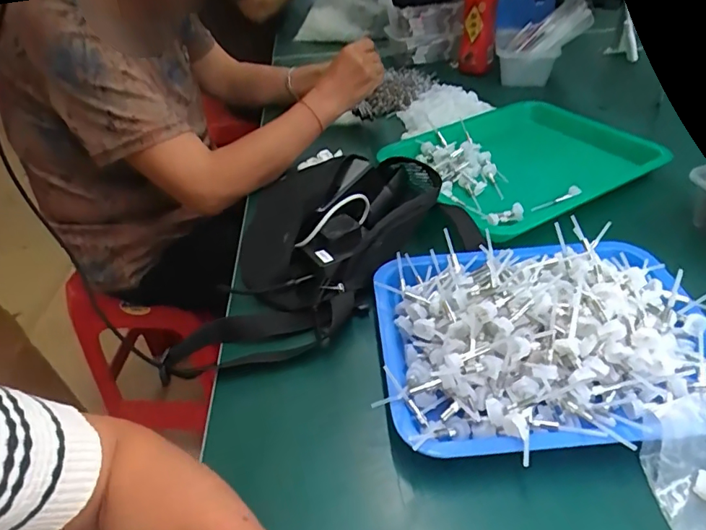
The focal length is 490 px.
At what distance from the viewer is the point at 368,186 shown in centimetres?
62.6

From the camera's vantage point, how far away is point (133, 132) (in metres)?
0.651

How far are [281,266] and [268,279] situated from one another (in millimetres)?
20

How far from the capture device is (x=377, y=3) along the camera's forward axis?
3.954ft

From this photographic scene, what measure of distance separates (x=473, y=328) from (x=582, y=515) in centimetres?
15.2

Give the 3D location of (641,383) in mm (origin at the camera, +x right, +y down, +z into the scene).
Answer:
(223, 92, 380)

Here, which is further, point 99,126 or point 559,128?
point 559,128

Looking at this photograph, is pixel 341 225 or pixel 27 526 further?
pixel 341 225

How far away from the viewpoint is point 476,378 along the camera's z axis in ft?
1.253

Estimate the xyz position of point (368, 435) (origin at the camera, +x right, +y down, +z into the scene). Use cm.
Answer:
(1.5, 16.5, 47.7)

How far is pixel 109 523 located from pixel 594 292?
0.379 meters

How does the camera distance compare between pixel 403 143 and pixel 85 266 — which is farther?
pixel 85 266

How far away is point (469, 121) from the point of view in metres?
0.772

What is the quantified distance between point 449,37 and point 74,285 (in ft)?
3.118

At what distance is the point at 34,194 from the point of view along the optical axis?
0.811 metres

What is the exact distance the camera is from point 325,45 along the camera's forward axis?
4.048ft

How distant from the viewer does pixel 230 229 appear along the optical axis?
78.5 centimetres

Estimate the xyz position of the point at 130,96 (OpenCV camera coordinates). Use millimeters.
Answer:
(-287, -217, 631)

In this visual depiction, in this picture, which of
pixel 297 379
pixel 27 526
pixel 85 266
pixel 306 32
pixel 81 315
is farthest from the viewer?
pixel 306 32

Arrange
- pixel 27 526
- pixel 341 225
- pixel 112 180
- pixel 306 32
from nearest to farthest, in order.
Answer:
pixel 27 526 → pixel 341 225 → pixel 112 180 → pixel 306 32

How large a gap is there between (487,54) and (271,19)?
2.090 feet

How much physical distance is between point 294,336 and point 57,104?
0.487m

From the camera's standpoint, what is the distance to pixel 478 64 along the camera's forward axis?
1.024 metres
